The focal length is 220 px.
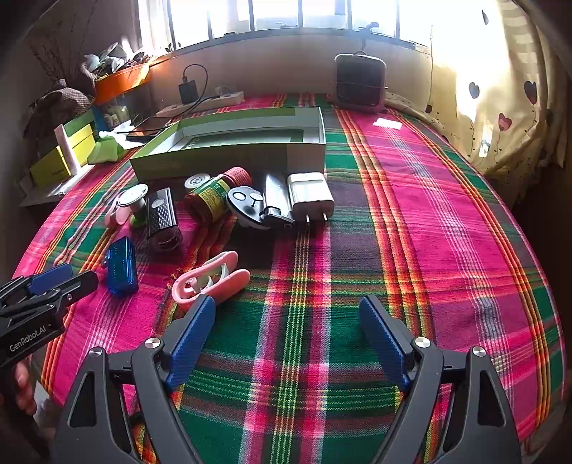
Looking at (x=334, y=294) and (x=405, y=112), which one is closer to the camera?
(x=334, y=294)

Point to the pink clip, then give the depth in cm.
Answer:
[209, 279], 12.6 cm

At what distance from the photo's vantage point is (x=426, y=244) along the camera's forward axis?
0.497 ft

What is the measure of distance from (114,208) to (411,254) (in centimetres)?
29.0

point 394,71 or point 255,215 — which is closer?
point 255,215

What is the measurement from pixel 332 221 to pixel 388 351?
4.62 inches

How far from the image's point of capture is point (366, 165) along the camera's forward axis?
0.773ft

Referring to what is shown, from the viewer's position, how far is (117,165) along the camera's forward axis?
12.43 inches

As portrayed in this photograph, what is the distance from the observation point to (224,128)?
329mm

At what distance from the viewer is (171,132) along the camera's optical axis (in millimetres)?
302

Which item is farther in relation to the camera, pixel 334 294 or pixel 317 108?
pixel 317 108

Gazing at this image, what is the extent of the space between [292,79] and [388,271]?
625 mm

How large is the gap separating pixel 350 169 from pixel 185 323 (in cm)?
21.5

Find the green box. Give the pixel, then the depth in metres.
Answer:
[232,157], 0.215 metres

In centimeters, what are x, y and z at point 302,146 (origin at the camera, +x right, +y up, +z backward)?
(1.6, 8.2, -19.9)

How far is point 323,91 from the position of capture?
552 millimetres

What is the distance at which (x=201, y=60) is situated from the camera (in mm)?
506

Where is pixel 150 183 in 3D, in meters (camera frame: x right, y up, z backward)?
(-0.172, 0.063, -0.239)

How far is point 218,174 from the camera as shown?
23.1cm
